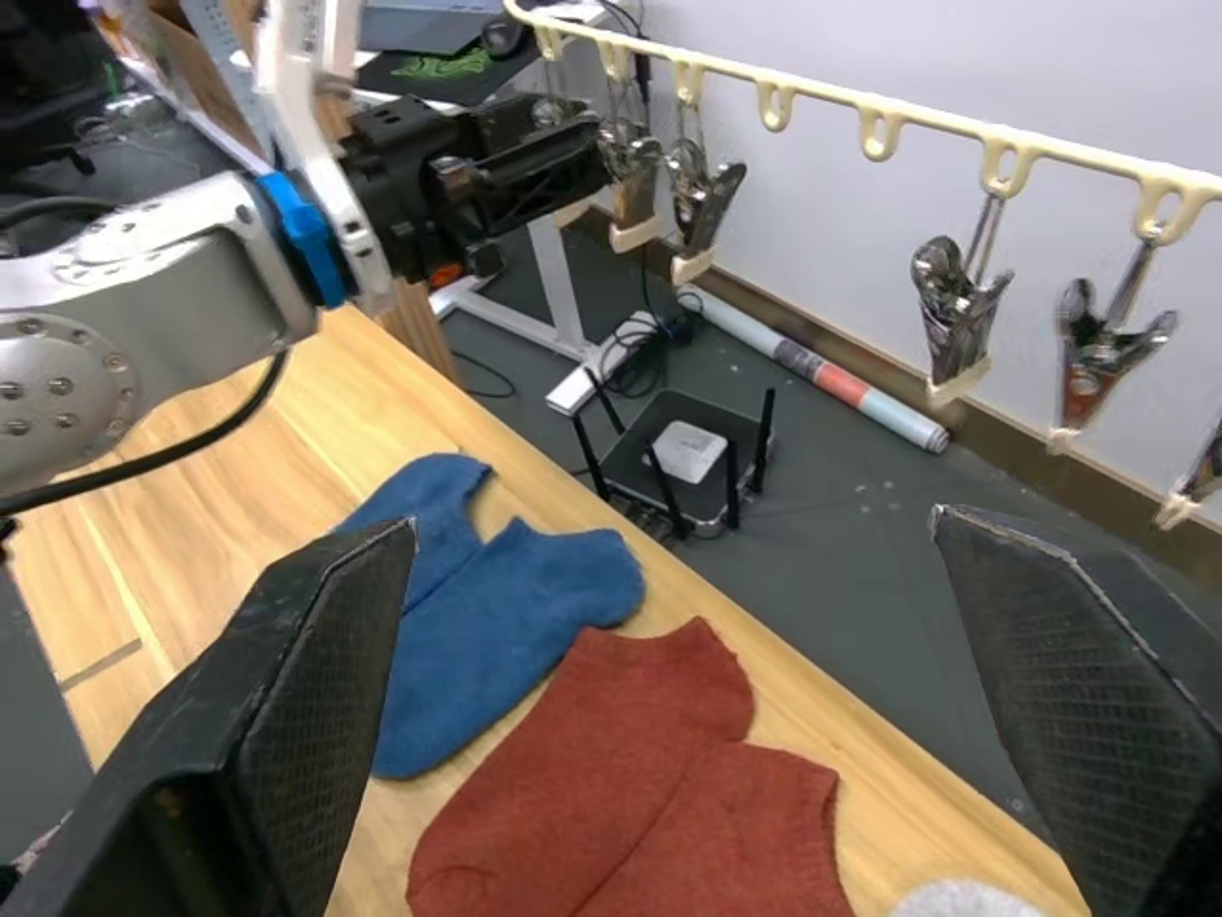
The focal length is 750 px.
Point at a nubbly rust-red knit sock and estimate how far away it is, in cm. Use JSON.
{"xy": [558, 807], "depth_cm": 33.6}
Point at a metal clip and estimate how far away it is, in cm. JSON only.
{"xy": [957, 306], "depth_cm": 20.4}
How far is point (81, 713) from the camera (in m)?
0.393
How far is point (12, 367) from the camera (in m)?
0.199
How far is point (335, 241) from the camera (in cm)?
24.3
